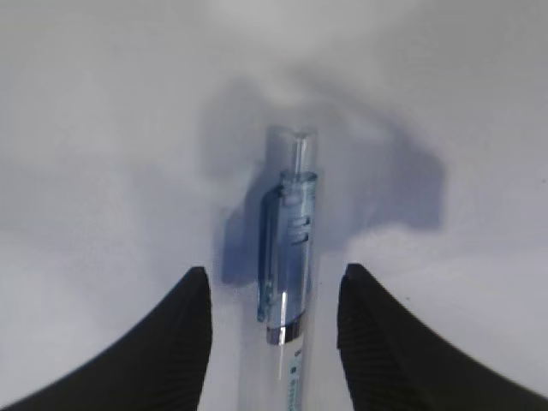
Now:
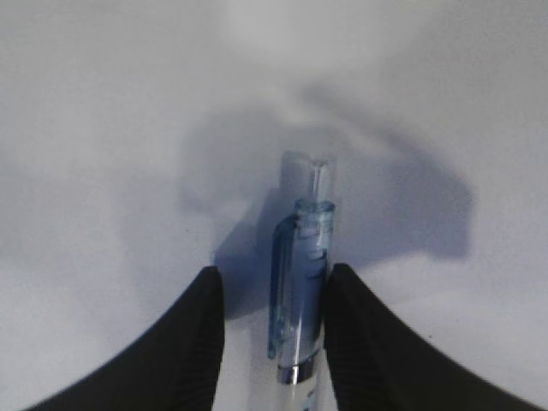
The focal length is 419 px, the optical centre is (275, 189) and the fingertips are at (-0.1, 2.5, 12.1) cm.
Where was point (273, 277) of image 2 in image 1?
[261, 244]
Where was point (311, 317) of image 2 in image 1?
[296, 280]
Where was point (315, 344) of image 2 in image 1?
[301, 305]
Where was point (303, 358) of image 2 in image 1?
[290, 319]
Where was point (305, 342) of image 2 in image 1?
[291, 304]
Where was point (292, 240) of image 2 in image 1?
[277, 208]
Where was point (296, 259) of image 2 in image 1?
[282, 226]
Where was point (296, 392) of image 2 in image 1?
[284, 352]
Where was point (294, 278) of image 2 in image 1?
[280, 244]
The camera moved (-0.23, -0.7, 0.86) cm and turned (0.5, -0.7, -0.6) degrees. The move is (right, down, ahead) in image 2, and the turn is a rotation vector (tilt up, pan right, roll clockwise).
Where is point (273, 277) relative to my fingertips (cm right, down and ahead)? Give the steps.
Same point in image 1: (261, 244)
Lens distortion: small
Without the rotation = (261, 244) rotated by (-0.5, 0.7, 0.6) degrees = (266, 248)
Disparity in y = 248 - 277 = -29 px
Pixels from centre = 248 - 189 = 59 px
Depth = (focal length * move down - pixels from centre * move ahead) / disparity = (419 * (-0.7) - 59 * 0.86) / (-29) = (-293.3 - 50.74) / (-29) = -344.04 / (-29) = 11.9 cm
Right of the camera = (x - centre x) * depth / focal length = (273 - 275) * 11.9 / 419 = -0.1 cm
Down from the camera = (y - centre y) * depth / focal length = (277 - 189) * 11.9 / 419 = 2.5 cm
Offset = (right, down, depth) - fingertips = (-0.1, 2.5, 11.9) - (-0.1, 2.5, 12.1) = (0.0, 0.0, -0.2) cm
Between the fingers? yes
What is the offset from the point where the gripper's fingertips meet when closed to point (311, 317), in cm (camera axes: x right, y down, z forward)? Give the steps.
Same point in image 1: (296, 280)
Lens distortion: small
Without the rotation = (296, 280) rotated by (-0.5, 0.7, 0.6) degrees = (300, 284)
Disparity in y = 284 - 317 = -33 px
Pixels from centre = 284 - 189 = 95 px
Depth = (focal length * move down - pixels from centre * move ahead) / disparity = (419 * (-0.7) - 95 * 0.86) / (-33) = (-293.3 - 81.7) / (-33) = -375 / (-33) = 11.4 cm
Right of the camera = (x - centre x) * depth / focal length = (311 - 275) * 11.4 / 419 = 1.0 cm
Down from the camera = (y - centre y) * depth / focal length = (317 - 189) * 11.4 / 419 = 3.5 cm
Offset = (right, down, depth) - fingertips = (1.0, 3.5, 11.4) - (-0.1, 2.5, 12.1) = (1.1, 1.0, -0.7) cm
Between the fingers? yes
